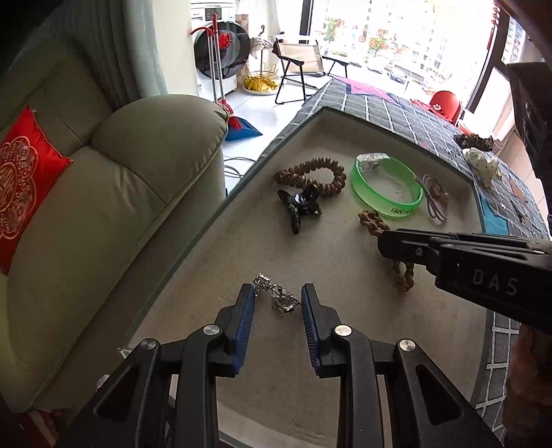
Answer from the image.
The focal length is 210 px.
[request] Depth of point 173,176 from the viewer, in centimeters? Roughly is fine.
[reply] 34
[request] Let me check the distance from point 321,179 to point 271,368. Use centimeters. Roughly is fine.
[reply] 16
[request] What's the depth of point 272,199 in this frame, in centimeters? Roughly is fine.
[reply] 16
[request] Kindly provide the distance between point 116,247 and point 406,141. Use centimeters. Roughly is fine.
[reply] 46
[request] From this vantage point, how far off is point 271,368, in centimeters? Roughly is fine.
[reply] 11
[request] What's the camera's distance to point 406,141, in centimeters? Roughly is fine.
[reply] 19
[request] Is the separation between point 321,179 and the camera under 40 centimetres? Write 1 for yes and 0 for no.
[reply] 1
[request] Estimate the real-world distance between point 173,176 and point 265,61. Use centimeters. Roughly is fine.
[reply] 185
